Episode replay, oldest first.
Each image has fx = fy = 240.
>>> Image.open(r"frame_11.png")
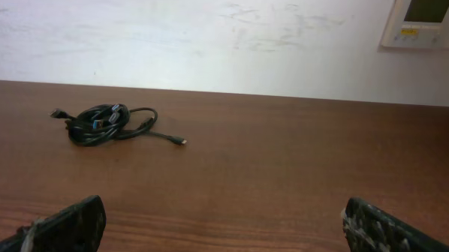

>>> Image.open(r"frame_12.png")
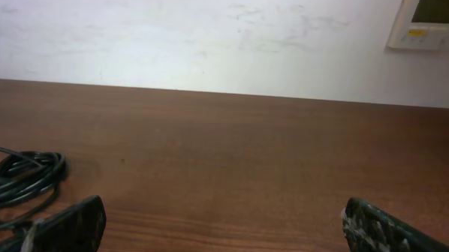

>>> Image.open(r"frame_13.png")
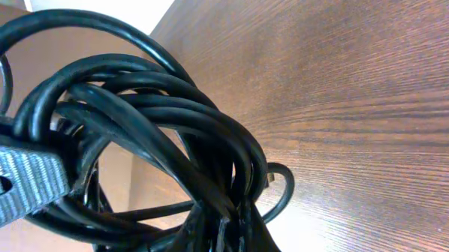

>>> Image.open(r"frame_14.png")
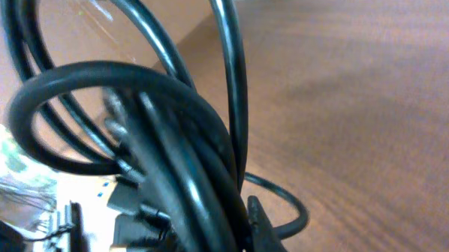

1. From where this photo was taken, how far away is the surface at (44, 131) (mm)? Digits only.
792
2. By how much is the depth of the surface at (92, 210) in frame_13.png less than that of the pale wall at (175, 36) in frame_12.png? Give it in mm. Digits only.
467
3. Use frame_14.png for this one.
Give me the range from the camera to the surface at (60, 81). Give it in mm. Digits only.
64
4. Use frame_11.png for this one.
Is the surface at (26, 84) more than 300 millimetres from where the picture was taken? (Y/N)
Y
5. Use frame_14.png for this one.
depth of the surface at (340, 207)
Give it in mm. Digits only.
260
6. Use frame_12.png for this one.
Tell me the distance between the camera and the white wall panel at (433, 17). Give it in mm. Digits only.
495
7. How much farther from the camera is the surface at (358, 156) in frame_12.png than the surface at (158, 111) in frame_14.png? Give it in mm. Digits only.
344
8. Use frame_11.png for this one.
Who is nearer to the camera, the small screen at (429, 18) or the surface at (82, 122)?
surface at (82, 122)
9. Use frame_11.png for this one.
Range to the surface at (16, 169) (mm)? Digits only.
353
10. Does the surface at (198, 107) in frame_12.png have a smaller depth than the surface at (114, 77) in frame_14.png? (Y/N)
N
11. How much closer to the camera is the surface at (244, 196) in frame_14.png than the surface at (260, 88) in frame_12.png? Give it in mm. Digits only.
279
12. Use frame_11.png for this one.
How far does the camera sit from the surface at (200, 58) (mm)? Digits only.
582
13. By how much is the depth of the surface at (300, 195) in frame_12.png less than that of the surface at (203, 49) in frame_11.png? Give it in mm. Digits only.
237
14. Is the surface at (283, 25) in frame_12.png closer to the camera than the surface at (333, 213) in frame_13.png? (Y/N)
N
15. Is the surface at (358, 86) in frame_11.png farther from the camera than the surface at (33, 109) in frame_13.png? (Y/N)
Y
